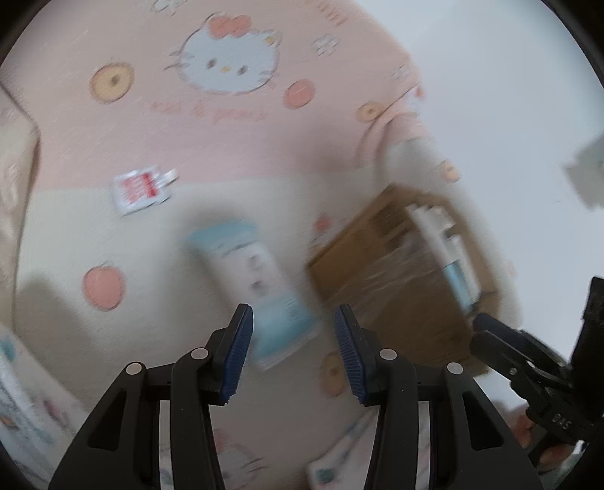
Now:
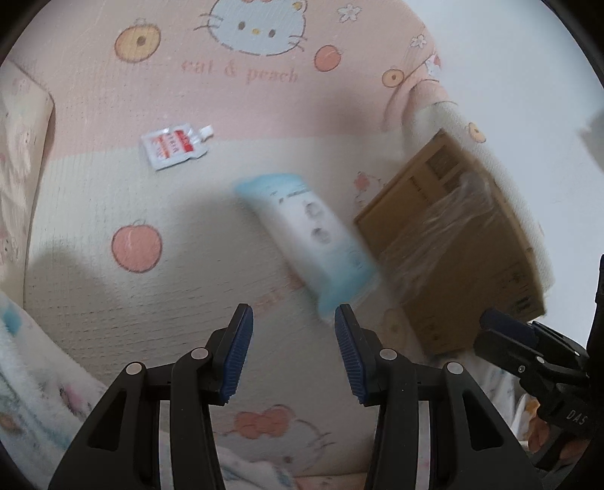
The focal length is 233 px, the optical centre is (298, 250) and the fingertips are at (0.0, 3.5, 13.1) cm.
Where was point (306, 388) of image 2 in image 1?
[241, 418]
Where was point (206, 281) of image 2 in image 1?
[159, 322]
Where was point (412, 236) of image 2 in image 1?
[354, 289]
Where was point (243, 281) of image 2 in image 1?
[190, 324]
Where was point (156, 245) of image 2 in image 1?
[119, 287]
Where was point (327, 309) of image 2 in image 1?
[261, 354]
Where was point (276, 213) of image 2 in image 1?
[218, 266]
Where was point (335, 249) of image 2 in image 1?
[273, 301]
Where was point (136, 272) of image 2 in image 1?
[102, 310]
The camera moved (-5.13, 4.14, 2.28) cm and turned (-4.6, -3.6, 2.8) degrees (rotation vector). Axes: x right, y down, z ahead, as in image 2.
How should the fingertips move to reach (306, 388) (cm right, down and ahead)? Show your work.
In image 1: (241, 418)
Lens distortion: too large to triangulate
Depth ≈ 20.4 cm
Right of the camera ≈ 0.7 cm
Down from the camera ≈ 13.8 cm
Offset = (right, down, depth) − fingertips = (0.7, 13.8, 20.4) − (0.0, 3.5, 13.1) = (0.7, 10.3, 7.3) cm
Is that point where the fingertips would close? no
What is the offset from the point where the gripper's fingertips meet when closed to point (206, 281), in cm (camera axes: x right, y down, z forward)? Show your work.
In image 1: (159, 322)
Lens distortion: too large to triangulate
Depth ≈ 21.4 cm
Right of the camera ≈ -9.0 cm
Down from the camera ≈ 3.0 cm
Offset = (right, down, depth) − fingertips = (-9.0, 3.0, 21.4) − (0.0, 3.5, 13.1) = (-9.0, -0.5, 8.3) cm
Is that point where the fingertips would close? no
